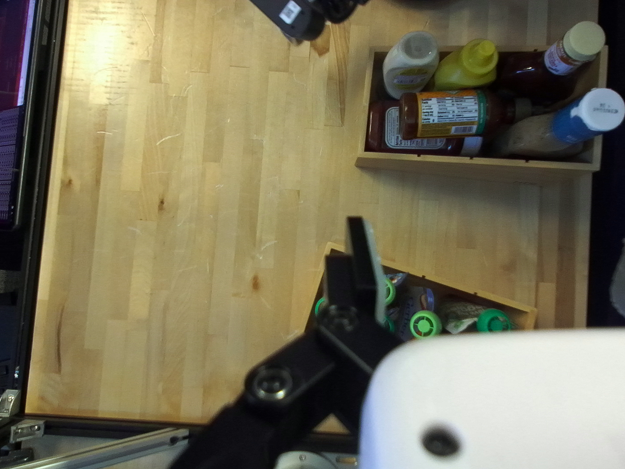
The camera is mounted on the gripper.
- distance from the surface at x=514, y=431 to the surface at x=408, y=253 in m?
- 0.58 m.
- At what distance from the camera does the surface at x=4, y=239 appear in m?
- 1.04 m.
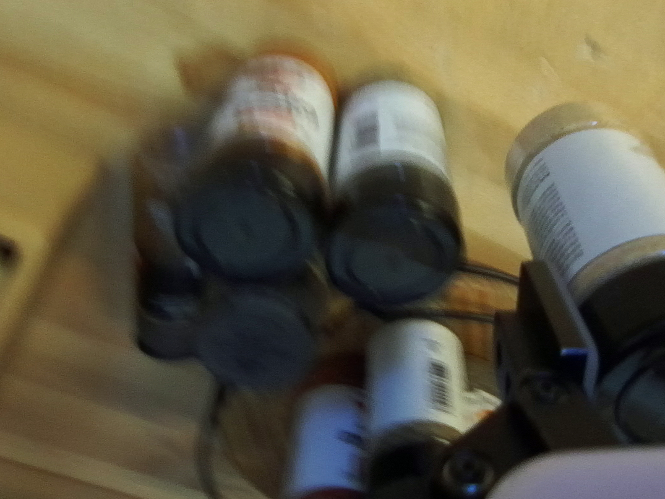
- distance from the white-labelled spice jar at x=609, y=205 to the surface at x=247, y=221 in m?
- 0.10 m.
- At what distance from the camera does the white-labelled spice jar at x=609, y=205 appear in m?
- 0.15 m.
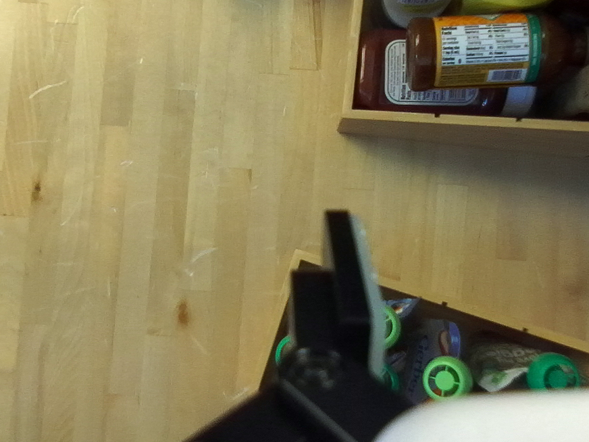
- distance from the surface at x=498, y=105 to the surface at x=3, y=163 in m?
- 0.43 m.
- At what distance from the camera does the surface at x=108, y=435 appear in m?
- 0.62 m.
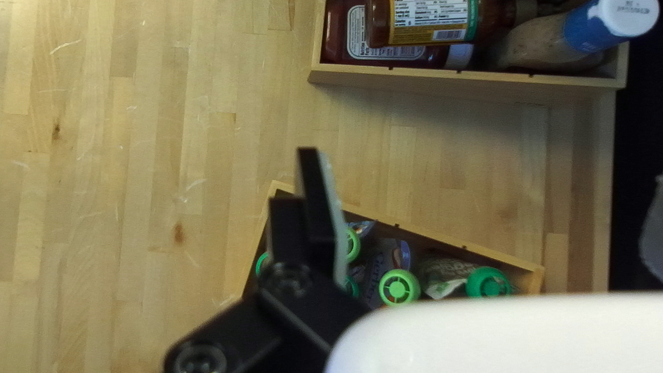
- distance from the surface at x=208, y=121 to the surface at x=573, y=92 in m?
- 0.36 m.
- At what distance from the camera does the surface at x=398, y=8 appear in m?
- 0.53 m.
